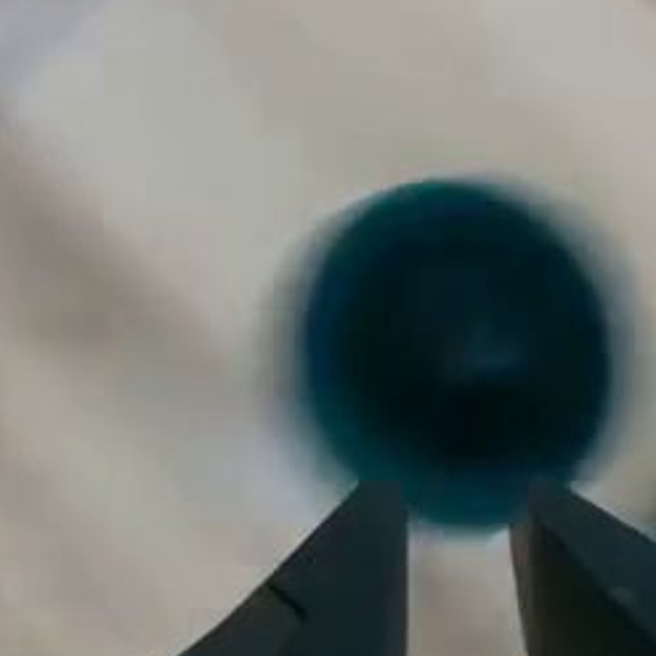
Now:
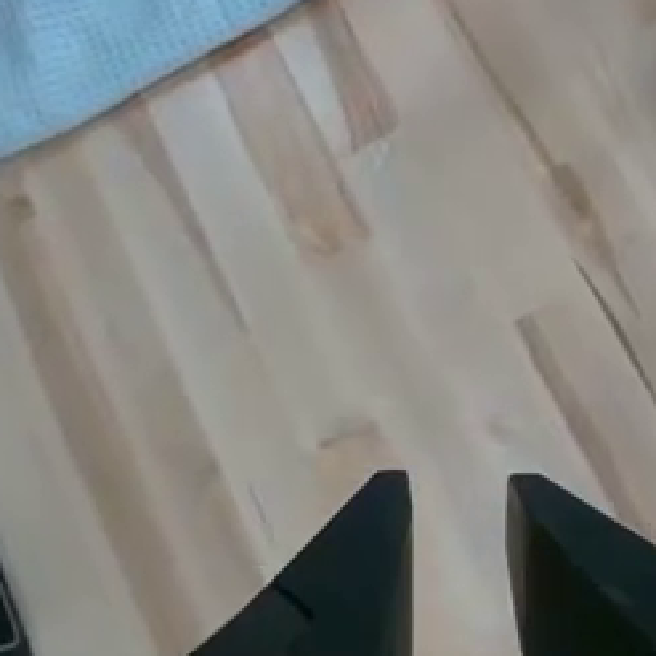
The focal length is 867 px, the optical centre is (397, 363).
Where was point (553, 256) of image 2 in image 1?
out of view
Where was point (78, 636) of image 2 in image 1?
out of view
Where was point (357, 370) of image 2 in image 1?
out of view
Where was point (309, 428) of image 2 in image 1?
out of view
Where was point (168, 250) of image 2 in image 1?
out of view
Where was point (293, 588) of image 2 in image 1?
on the gripper
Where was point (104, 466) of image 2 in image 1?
out of view
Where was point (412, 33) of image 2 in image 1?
out of view
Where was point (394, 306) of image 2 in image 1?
out of view
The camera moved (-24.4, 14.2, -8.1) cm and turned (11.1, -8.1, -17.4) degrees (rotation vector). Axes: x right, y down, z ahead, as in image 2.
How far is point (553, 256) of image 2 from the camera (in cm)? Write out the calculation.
Match in image 1: out of view, so can't triangulate
Depth ≈ 46.0 cm
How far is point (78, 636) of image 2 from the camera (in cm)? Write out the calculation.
Match in image 1: out of view, so can't triangulate
Depth ≈ 47.3 cm
